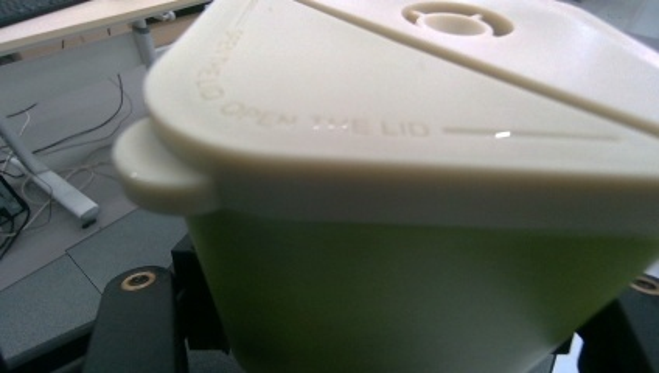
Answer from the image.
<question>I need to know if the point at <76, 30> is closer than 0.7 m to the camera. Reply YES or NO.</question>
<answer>NO</answer>
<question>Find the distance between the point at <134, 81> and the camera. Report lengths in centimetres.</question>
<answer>Roughly 192.5 cm from the viewpoint.</answer>
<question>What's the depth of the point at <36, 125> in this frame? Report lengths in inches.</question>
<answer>That's 62.6 in.</answer>
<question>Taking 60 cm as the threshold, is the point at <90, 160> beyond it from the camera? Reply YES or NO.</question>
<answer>YES</answer>
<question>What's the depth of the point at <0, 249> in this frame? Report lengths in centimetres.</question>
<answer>106.9 cm from the camera.</answer>
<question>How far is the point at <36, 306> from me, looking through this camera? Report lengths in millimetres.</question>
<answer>Close to 143 mm.</answer>
